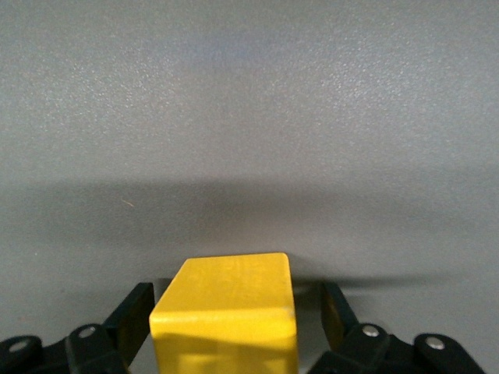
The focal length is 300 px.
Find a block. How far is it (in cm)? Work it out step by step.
Location: (222, 319)
Endpoints: (149, 318), (293, 313)
Apparent size = √((293 − 149)² + (318 − 313)²) = 144 px
Real size ≈ 4.8 cm
Distance from the camera = focal length × real size ÷ apparent size = 300 × 4.8 ÷ 144 = 10.0 cm
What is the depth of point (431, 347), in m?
0.094
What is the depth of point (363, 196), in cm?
13.8
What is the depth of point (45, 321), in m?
0.154
